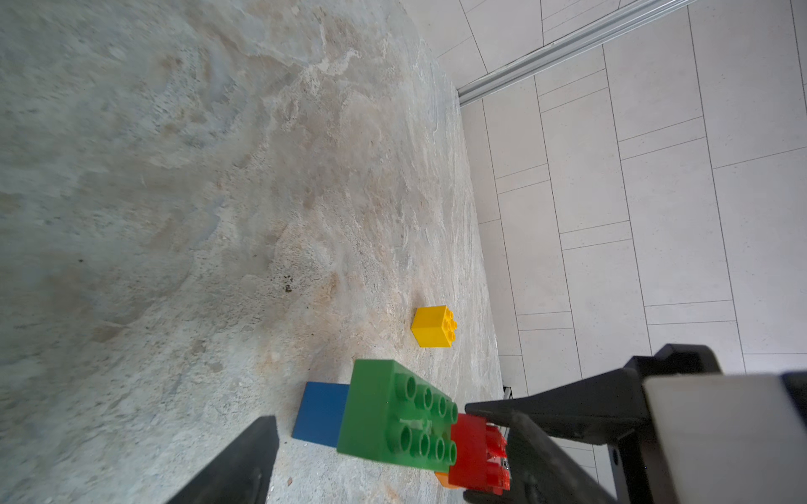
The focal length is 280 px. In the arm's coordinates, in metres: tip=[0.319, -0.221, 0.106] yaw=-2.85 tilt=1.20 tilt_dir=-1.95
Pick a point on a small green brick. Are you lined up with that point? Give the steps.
Small green brick: at (396, 429)
Going straight down, the gripper lands at: (390, 424)
Error right in the image: about 0.001 m
Error up in the image: about -0.001 m
Image right, in the arm's axes = (cos(yaw), sin(yaw)) = (cos(-2.85), sin(-2.85)) = (-0.958, -0.287)
Image up, in the arm's axes = (-sin(yaw), cos(yaw)) = (0.287, -0.958)
Move = error right * image right + error up * image up = 0.001 * (-0.958, -0.287) + (-0.001) * (0.287, -0.958) = (-0.001, 0.001) m
Goal = tip + move = (0.319, -0.221) + (-0.001, 0.001) = (0.318, -0.220) m
Distance to move = sqrt((-0.001)^2 + 0.001^2) = 0.001 m
Lined up (within 0.02 m)? 0.001 < 0.02, so yes
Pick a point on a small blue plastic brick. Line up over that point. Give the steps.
Small blue plastic brick: at (317, 424)
Going straight down, the gripper lands at: (390, 424)
Error right in the image: about 0.040 m (measured in the arm's xy plane; from this camera angle, the point appears left of the landing spot)
Error up in the image: about -0.010 m
Image right, in the arm's axes = (cos(yaw), sin(yaw)) = (cos(-2.85), sin(-2.85)) = (-0.958, -0.287)
Image up, in the arm's axes = (-sin(yaw), cos(yaw)) = (0.287, -0.958)
Move = error right * image right + error up * image up = 0.040 * (-0.958, -0.287) + (-0.010) * (0.287, -0.958) = (-0.041, -0.002) m
Goal = tip + move = (0.319, -0.221) + (-0.041, -0.002) = (0.278, -0.223) m
Distance to move = sqrt((-0.041)^2 + (-0.002)^2) = 0.041 m
Lined up already (within 0.02 m)? 0.041 >= 0.02, so no
